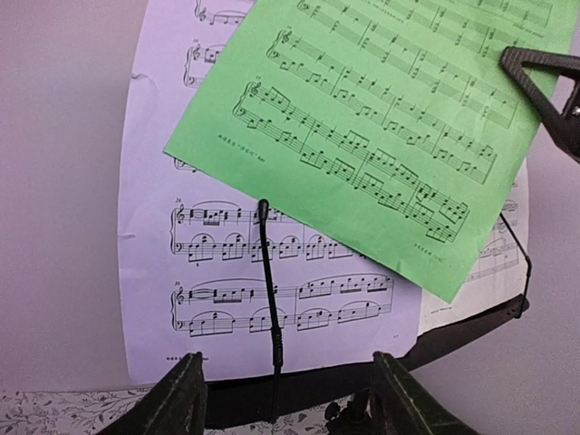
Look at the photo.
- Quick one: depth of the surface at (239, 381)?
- 17.6 centimeters
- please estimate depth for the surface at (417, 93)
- 18.3 centimeters
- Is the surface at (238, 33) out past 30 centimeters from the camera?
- No
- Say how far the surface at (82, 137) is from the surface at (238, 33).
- 50.5 centimeters
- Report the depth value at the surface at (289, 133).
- 17.8 centimeters
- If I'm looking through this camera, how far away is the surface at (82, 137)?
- 50.0 centimeters
